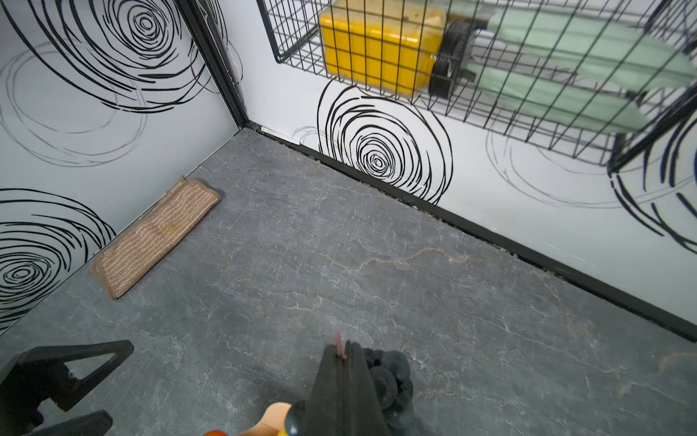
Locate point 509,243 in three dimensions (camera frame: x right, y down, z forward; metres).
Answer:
(0.309, 0.047, 0.444)

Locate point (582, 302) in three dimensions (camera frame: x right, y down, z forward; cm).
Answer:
(36.6, 12.2, 36.8)

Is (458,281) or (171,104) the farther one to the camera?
(171,104)

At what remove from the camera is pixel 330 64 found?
19.8cm

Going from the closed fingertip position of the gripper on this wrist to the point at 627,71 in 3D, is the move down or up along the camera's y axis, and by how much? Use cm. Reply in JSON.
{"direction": "up", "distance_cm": 11.3}

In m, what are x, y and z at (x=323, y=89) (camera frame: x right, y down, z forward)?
(-0.033, -0.239, 0.494)

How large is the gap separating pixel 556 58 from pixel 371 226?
1.188 feet

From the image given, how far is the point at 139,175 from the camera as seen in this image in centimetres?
56.2

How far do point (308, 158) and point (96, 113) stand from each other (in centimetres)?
40.9

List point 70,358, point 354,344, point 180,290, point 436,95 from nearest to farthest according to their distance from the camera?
point 354,344
point 436,95
point 70,358
point 180,290

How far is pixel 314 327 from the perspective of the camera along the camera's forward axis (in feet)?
1.266

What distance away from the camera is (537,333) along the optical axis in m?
0.353

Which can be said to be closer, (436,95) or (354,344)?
(354,344)

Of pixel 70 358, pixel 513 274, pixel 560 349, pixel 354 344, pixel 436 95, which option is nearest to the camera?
pixel 354 344

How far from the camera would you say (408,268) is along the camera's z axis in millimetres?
420

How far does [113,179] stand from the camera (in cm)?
52.6

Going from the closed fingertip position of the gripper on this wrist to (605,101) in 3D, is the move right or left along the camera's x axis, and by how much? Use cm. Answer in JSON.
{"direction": "right", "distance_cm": 13.7}

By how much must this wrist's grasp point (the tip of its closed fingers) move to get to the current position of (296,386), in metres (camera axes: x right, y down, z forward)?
(-0.061, 0.176, 0.252)

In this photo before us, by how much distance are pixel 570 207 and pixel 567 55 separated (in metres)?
0.326

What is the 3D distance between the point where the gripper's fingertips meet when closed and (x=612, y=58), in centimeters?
17.7

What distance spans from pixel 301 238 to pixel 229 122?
434mm

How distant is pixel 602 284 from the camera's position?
388mm

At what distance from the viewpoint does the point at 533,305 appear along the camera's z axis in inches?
14.65

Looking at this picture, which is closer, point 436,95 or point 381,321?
point 436,95

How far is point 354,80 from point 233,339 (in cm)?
38.8

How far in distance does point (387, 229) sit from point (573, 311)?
297mm

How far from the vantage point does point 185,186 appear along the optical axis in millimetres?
551
